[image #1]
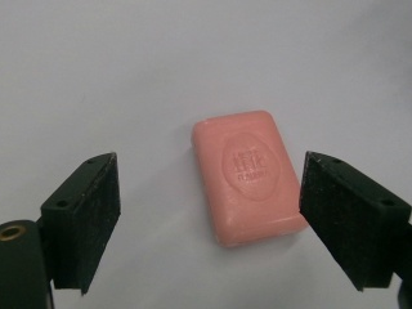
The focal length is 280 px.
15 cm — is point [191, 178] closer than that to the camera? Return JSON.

{"estimate": false}

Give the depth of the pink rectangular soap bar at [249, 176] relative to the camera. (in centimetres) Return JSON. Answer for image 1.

{"estimate_cm": 16.3}

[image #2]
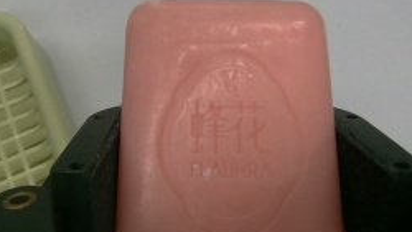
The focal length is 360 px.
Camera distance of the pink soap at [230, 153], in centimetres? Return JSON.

{"estimate_cm": 7.1}

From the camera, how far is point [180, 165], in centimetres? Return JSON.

{"estimate_cm": 7.0}

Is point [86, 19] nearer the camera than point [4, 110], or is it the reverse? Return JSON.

{"estimate": "point [4, 110]"}

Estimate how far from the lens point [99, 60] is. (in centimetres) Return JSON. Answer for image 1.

{"estimate_cm": 22.7}

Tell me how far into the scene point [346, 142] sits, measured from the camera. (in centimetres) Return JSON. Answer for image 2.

{"estimate_cm": 7.9}

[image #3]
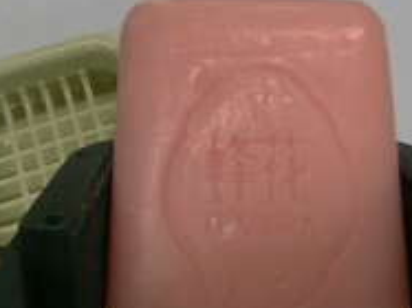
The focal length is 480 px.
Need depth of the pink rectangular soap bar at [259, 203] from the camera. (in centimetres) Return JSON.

{"estimate_cm": 7.1}

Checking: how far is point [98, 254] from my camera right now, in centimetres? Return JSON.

{"estimate_cm": 7.5}

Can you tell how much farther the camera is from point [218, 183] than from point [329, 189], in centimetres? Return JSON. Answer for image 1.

{"estimate_cm": 7.1}

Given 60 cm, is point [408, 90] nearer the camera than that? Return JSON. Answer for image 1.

{"estimate": true}

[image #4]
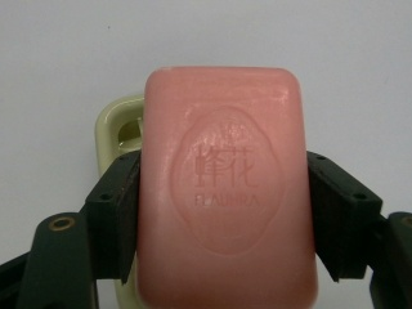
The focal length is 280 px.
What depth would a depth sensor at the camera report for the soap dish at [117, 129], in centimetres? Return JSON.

{"estimate_cm": 16.0}

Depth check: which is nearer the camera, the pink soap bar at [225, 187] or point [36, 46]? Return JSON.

{"estimate": "pink soap bar at [225, 187]"}

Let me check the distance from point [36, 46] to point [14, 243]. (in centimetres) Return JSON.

{"estimate_cm": 14.5}

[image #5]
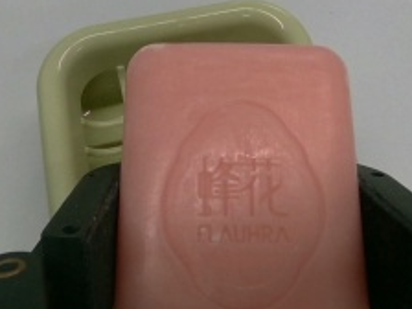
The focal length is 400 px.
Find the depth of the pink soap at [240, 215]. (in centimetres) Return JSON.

{"estimate_cm": 7.2}

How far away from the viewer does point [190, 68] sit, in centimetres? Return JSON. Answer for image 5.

{"estimate_cm": 8.2}

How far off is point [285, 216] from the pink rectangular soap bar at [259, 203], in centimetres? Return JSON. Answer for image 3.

{"estimate_cm": 0.4}

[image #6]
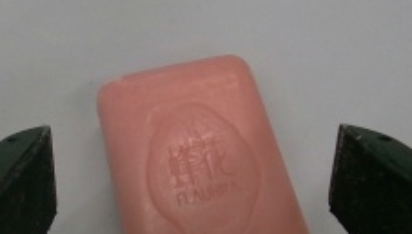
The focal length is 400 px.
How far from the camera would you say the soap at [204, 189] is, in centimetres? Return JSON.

{"estimate_cm": 11.7}

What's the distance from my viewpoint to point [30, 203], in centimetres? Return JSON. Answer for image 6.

{"estimate_cm": 7.8}

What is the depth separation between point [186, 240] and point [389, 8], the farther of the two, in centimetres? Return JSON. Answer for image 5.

{"estimate_cm": 9.9}

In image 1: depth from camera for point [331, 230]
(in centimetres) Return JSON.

{"estimate_cm": 8.9}

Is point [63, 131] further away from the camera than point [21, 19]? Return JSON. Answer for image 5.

{"estimate": false}

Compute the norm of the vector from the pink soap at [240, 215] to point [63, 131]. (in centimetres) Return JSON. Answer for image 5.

{"estimate_cm": 6.6}

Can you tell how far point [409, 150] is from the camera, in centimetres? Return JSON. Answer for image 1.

{"estimate_cm": 21.0}

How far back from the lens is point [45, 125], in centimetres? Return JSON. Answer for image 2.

{"estimate_cm": 16.0}

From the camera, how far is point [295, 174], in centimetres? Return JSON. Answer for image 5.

{"estimate_cm": 7.4}

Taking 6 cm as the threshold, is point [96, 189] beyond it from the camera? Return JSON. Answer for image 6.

{"estimate": true}

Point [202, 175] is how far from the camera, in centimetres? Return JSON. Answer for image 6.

{"estimate_cm": 11.8}

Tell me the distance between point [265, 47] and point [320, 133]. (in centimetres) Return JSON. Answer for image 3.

{"estimate_cm": 1.6}

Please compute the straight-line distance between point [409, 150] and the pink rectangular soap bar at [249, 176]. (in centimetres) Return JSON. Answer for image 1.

{"estimate_cm": 13.0}

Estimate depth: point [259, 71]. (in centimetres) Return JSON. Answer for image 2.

{"estimate_cm": 7.5}

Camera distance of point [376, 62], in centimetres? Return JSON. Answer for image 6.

{"estimate_cm": 17.1}

